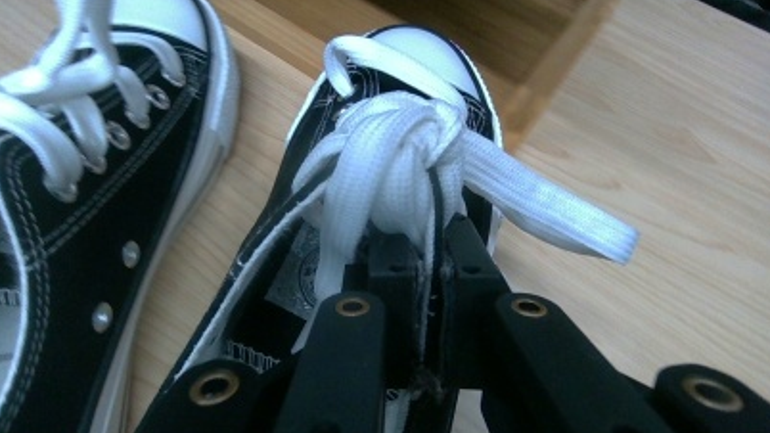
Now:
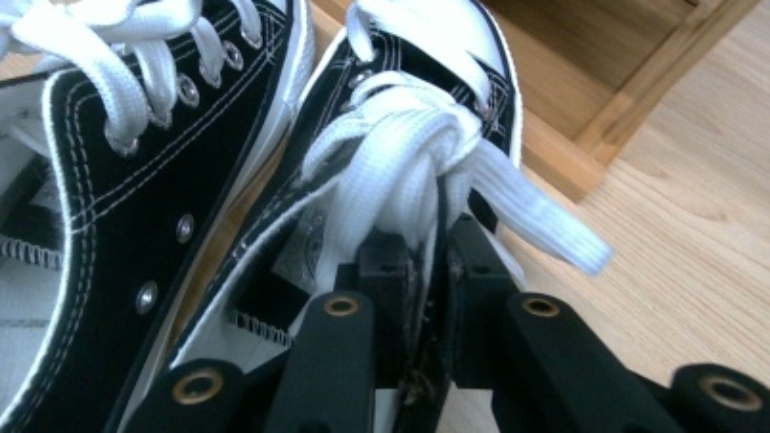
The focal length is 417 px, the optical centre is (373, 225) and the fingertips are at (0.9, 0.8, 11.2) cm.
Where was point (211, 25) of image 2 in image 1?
[134, 73]
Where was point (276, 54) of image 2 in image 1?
[201, 89]
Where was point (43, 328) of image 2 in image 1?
[10, 357]
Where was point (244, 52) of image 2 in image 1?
[168, 92]
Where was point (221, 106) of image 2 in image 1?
[151, 143]
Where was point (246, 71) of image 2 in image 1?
[172, 109]
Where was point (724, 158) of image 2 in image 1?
[616, 132]
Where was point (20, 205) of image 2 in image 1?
out of view
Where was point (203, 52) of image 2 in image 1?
[129, 99]
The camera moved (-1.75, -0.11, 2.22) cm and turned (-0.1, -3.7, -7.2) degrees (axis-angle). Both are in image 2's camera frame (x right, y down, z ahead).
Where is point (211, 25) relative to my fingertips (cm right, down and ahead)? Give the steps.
In image 1: (134, 73)
Lens distortion: small
Corrected for the turn = (134, 73) rotated by (0.1, 3.7, 7.2) degrees = (188, 51)
Parallax in y = 51 - 25 = 26 px
Pixels from centre = 51 - 225 = -174 px
Depth = (focal length * move down - pixels from centre * move ahead) / parallax = (417 * (-0.11) - (-174) * 2.22) / 26 = (-45.87 - (-386.28)) / 26 = 340.41 / 26 = 13.1 cm
Right of the camera = (x - centre x) * depth / focal length = (211 - 373) * 13.1 / 417 = -5.1 cm
Down from the camera = (y - centre y) * depth / focal length = (25 - 225) * 13.1 / 417 = -6.3 cm
Offset = (right, down, depth) - fingertips = (-5.1, -6.3, 13.1) - (0.9, 0.8, 11.2) = (-6.0, -7.1, 1.9) cm
Between the fingers? no
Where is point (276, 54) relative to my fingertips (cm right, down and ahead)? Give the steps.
In image 1: (201, 89)
Lens distortion: small
Corrected for the turn = (201, 89) rotated by (0.1, 3.7, 7.2) degrees = (249, 73)
Parallax in x = 249 - 276 = -27 px
Pixels from centre = 249 - 373 = -124 px
Depth = (focal length * move right - pixels from centre * move ahead) / parallax = (417 * (-1.75) - (-124) * 2.22) / (-27) = (-729.75 - (-275.28)) / (-27) = -454.47 / (-27) = 16.8 cm
Right of the camera = (x - centre x) * depth / focal length = (276 - 373) * 16.8 / 417 = -3.9 cm
Down from the camera = (y - centre y) * depth / focal length = (54 - 225) * 16.8 / 417 = -6.9 cm
Offset = (right, down, depth) - fingertips = (-3.9, -6.9, 16.8) - (0.9, 0.8, 11.2) = (-4.8, -7.7, 5.6) cm
Between the fingers? no
